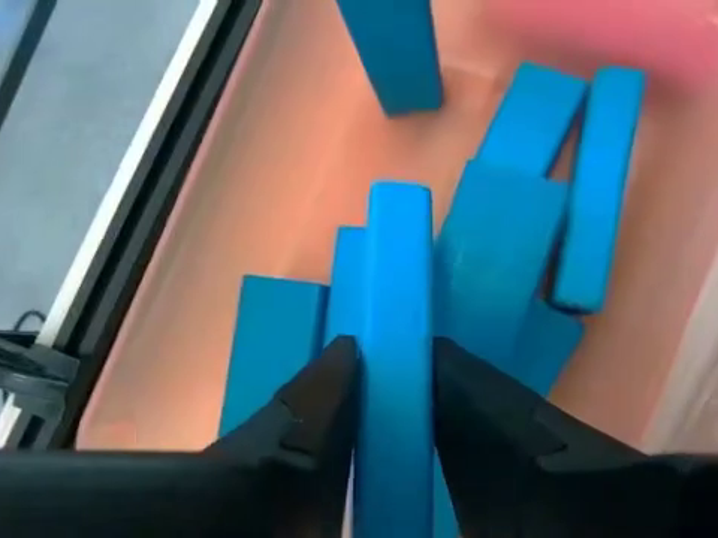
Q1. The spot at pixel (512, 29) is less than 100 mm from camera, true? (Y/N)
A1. N.

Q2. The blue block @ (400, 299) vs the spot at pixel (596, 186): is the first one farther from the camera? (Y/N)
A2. N.

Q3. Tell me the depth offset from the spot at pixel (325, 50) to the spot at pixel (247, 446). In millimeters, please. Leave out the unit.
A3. -142

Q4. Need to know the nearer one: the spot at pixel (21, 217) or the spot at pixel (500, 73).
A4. spot at pixel (500, 73)

